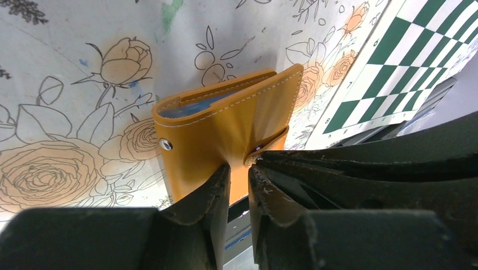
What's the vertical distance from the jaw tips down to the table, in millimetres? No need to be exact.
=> 15 mm
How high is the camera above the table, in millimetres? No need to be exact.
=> 86 mm
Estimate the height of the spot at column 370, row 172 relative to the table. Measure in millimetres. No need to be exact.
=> 73 mm
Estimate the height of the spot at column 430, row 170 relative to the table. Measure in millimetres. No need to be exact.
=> 86 mm
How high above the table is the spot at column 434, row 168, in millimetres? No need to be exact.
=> 86 mm
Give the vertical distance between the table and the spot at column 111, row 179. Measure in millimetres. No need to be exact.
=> 0 mm
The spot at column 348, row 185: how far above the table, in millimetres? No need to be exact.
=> 71 mm
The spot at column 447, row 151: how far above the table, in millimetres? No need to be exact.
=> 85 mm
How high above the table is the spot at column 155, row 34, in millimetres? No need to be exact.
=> 0 mm
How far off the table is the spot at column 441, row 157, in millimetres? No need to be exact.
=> 85 mm
